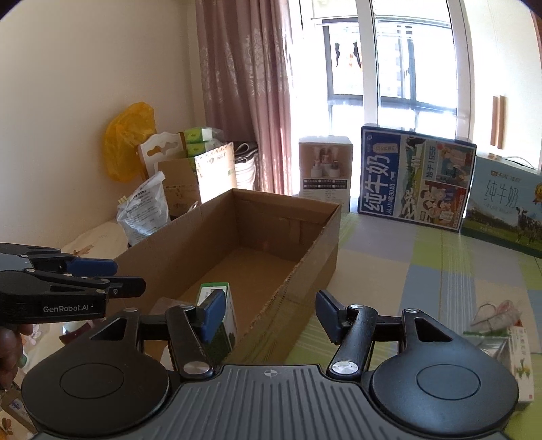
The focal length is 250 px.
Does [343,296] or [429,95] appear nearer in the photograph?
[343,296]

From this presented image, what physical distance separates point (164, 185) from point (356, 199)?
931 mm

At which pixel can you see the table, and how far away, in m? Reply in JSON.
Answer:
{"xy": [423, 270], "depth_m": 0.413}

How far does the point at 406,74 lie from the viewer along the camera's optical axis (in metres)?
1.64

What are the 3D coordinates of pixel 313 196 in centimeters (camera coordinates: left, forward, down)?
(-10.6, 62.3, -9.3)

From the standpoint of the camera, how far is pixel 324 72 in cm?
261.1

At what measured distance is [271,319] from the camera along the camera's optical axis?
8.43 inches

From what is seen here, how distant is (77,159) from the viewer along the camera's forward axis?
1137 millimetres

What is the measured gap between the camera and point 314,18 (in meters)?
2.02

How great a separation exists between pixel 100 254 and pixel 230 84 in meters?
1.42

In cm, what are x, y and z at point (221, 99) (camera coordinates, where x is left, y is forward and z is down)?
(37.5, 170.3, -101.7)

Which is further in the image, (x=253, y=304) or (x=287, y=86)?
(x=287, y=86)

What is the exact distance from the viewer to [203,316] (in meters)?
0.09

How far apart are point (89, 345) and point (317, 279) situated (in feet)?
1.00

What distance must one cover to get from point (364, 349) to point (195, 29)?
225.6 centimetres

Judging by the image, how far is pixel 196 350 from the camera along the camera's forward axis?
0.213ft

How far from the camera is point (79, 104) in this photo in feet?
3.40

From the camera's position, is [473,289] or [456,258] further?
[456,258]
